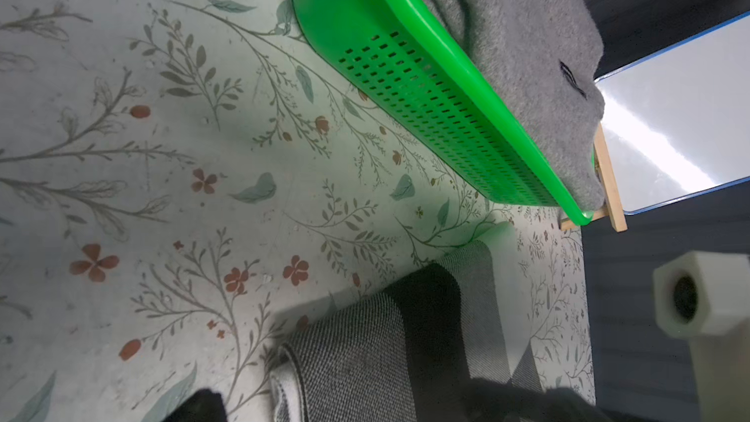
In the wrist camera view, aligning the jaws with the basket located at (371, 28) takes a move of 4 mm left and 91 mm up.
Ignoring sideways offset, the basket is ahead of the fingertips along the gripper's pointing direction by 146 mm.
